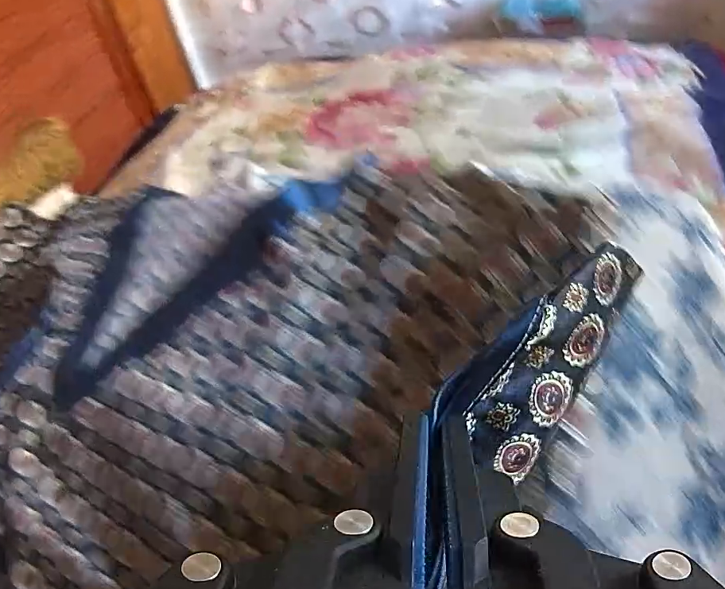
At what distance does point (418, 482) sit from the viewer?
8.7 cm

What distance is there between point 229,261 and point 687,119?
2.770 ft

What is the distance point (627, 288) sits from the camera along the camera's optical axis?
0.540 feet

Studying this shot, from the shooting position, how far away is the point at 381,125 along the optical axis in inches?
36.42

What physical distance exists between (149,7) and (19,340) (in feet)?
6.753

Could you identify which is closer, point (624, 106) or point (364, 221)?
point (364, 221)

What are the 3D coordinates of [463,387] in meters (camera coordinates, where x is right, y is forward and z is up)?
(0.026, 0.125, -0.024)

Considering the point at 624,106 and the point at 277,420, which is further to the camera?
the point at 624,106

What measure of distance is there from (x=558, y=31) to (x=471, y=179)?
1.509 meters

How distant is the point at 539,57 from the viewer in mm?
988

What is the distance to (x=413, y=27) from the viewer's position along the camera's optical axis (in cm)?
170.3

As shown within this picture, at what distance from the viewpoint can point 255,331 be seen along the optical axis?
0.710 ft

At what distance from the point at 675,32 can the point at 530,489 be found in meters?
1.928

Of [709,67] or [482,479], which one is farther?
[709,67]

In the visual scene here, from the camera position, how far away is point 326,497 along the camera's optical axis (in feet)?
0.507

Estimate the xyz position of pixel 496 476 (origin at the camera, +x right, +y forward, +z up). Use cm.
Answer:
(2.6, 8.9, -3.6)

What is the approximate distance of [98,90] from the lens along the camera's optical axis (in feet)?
3.451

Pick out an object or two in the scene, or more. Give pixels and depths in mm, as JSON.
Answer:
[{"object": "floral bedcover", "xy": [443, 106], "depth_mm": 925}]
